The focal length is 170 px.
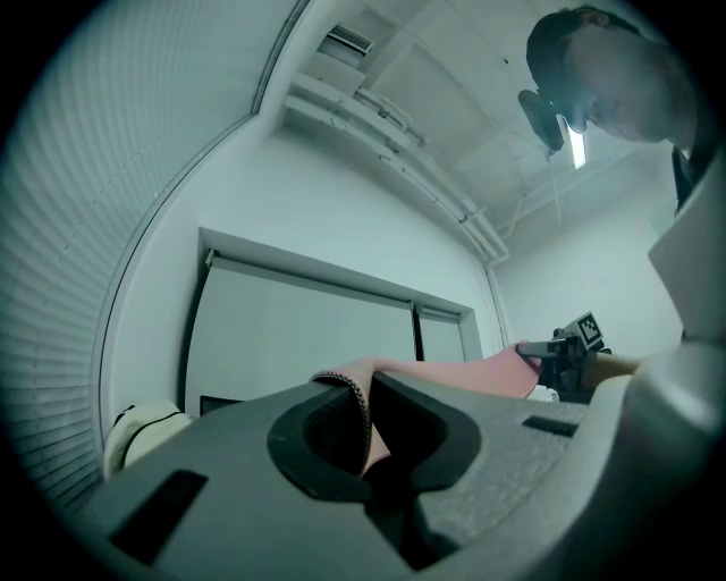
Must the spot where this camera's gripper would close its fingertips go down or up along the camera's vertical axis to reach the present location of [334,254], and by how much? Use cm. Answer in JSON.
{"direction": "up", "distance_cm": 23.7}

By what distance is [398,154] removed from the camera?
4.286 ft

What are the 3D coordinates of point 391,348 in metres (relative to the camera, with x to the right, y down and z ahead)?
(0.176, 0.376, 1.060)

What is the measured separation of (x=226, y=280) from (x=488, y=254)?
331.4cm

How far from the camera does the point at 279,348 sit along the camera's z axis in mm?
707

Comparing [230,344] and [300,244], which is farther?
[300,244]

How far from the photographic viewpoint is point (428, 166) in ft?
4.128

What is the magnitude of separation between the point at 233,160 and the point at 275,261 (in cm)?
68.0

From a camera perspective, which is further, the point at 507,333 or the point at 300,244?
the point at 507,333

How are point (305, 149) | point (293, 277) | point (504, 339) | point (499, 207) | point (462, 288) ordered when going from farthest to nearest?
1. point (499, 207)
2. point (504, 339)
3. point (462, 288)
4. point (305, 149)
5. point (293, 277)

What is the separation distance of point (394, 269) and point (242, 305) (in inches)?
34.73

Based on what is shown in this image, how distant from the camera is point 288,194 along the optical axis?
2.759ft

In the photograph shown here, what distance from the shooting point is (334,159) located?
4.014 feet

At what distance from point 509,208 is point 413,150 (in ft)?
8.352

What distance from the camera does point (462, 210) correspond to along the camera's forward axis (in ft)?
5.742

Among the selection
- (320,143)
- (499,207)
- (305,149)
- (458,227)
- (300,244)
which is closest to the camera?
(300,244)

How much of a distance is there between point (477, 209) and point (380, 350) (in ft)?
6.239

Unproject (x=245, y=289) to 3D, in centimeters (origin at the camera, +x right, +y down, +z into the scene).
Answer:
(-54.6, -0.2, 69.9)

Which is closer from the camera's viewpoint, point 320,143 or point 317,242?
point 317,242

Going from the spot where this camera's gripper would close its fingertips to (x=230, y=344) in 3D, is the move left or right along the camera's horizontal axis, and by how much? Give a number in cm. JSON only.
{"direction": "left", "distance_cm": 56.5}

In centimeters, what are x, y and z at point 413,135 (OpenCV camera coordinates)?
(45.5, -144.1, 124.6)

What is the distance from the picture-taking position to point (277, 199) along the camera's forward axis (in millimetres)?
788

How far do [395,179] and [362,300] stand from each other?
1519 millimetres

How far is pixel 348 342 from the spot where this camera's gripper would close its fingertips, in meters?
0.841

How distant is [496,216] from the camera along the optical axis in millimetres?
2538

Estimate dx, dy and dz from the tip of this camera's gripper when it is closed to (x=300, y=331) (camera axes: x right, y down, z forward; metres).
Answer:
(-0.317, 0.147, 0.676)

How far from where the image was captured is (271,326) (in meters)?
0.720
